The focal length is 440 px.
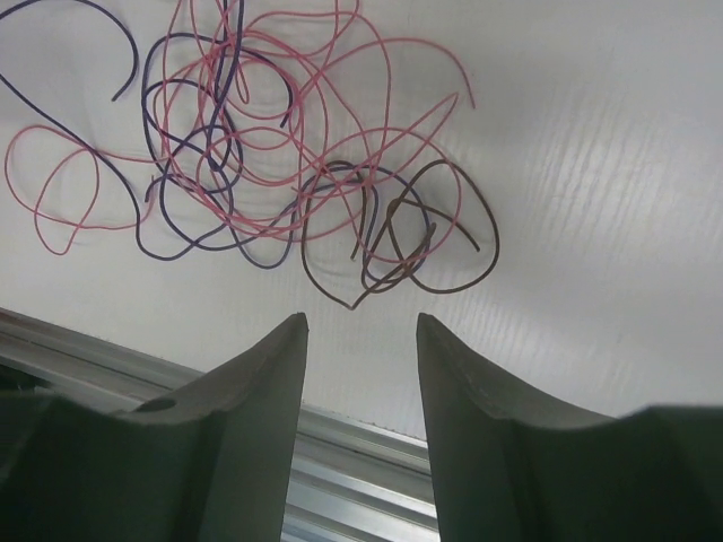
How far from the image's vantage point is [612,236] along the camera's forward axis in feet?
0.676

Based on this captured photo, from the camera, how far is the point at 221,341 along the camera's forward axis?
27.9 cm

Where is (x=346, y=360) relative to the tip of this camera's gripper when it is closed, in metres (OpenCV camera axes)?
(-0.009, 0.036, 0.111)

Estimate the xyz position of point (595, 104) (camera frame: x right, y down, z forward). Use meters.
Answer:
(0.103, -0.073, 0.193)

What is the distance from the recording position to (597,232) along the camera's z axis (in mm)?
208

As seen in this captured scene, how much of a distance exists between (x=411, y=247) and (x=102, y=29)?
21.2 centimetres

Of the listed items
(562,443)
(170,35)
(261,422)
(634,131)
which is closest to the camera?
(562,443)

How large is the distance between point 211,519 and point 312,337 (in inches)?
7.71

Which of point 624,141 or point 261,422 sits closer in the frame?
point 261,422

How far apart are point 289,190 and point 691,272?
0.201 meters

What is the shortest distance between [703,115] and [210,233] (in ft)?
0.816

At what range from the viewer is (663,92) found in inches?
7.27

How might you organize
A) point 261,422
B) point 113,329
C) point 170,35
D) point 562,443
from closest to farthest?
1. point 562,443
2. point 261,422
3. point 170,35
4. point 113,329

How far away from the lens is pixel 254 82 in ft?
0.767

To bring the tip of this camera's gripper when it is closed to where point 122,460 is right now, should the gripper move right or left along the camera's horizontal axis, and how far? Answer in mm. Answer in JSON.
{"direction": "left", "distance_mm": 23}

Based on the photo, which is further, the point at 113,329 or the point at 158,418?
the point at 113,329

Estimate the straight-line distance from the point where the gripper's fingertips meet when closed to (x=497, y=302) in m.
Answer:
0.108

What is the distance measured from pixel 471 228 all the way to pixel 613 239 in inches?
2.59

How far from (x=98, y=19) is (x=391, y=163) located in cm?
18.4

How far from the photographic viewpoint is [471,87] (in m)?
0.208

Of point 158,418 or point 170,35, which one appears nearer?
point 158,418

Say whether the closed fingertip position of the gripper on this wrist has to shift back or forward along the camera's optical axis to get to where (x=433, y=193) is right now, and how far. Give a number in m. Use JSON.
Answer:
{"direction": "forward", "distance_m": 0.076}

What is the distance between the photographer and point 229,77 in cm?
23.2

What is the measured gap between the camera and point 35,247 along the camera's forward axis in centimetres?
29.5

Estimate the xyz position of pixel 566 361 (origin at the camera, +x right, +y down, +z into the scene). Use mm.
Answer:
(106, 48, 228)

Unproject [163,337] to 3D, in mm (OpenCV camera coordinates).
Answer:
(-132, 44, 289)

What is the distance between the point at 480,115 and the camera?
0.210m
